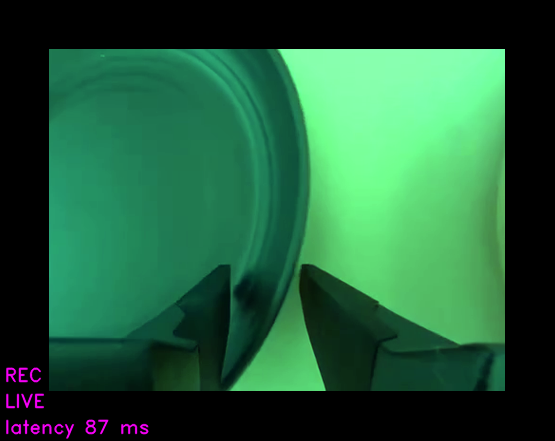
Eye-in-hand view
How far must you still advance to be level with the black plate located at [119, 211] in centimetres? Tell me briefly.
That'd be 4.1 centimeters.
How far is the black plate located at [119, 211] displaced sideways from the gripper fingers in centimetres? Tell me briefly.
That's 6.5 centimeters to the left.
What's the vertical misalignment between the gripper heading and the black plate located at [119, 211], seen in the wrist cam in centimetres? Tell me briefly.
Looks like 1.1 centimeters up.
